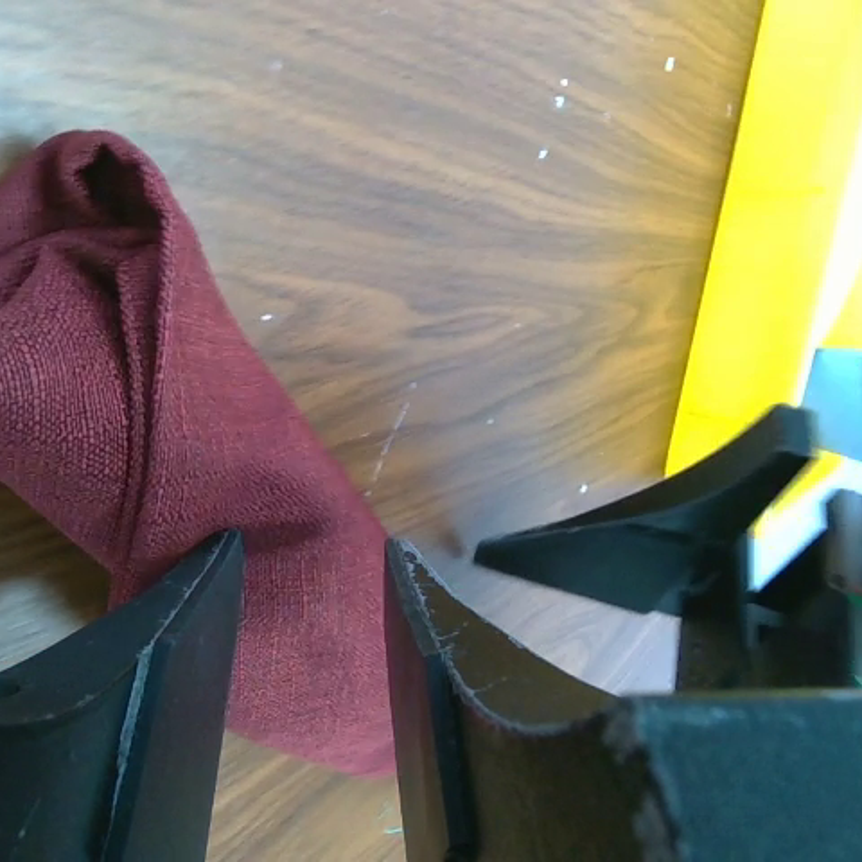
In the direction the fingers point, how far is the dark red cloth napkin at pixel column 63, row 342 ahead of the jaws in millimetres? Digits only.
8
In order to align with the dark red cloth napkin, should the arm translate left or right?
left
